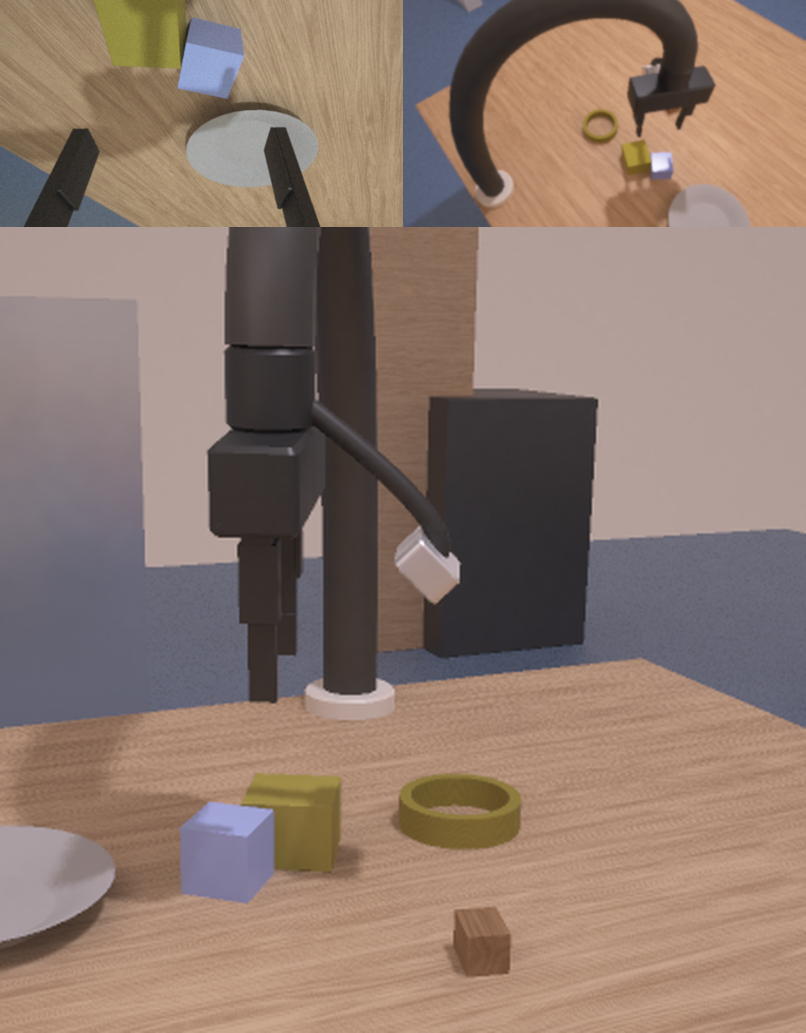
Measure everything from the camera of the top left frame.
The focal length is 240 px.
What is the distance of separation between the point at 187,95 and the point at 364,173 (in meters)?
0.32

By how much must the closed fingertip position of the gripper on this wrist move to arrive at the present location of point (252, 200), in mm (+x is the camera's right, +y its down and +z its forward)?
(112, 162, 360)

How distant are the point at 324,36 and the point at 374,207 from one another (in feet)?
1.36

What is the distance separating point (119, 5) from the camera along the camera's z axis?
0.17 m

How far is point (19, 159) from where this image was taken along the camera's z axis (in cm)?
174.3

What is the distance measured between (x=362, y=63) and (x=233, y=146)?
186mm

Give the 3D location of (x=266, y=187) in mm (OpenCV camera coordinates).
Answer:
(119, 136, 434)

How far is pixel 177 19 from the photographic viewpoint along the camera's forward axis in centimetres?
17.2

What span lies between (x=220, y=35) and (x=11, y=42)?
0.730 feet

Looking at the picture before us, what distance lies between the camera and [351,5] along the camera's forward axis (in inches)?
8.02

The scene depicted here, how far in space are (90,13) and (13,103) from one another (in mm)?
193

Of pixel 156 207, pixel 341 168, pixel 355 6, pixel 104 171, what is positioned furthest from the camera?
pixel 156 207

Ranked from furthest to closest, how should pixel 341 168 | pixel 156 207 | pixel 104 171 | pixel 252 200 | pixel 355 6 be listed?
pixel 156 207
pixel 252 200
pixel 104 171
pixel 341 168
pixel 355 6

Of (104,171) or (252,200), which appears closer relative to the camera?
(104,171)

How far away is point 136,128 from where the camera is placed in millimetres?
338

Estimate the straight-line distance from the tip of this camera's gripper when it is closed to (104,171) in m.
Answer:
0.37

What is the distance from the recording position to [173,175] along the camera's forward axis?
1.392ft

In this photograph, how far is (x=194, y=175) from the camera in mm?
421

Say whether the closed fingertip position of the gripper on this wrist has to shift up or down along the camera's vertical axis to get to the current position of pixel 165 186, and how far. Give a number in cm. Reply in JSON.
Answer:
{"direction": "down", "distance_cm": 12.7}

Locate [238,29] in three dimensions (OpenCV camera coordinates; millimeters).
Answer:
(35, -79, 223)

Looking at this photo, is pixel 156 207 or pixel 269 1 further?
pixel 156 207

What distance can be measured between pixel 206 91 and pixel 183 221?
0.46 m

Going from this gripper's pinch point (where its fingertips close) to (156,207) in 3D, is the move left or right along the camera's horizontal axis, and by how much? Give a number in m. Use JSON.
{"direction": "left", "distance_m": 0.089}

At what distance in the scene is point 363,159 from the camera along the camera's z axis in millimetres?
357

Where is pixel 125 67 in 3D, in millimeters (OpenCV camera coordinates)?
(-86, -51, 265)

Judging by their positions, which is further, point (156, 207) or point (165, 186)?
point (156, 207)

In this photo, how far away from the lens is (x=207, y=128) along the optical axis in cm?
30.3
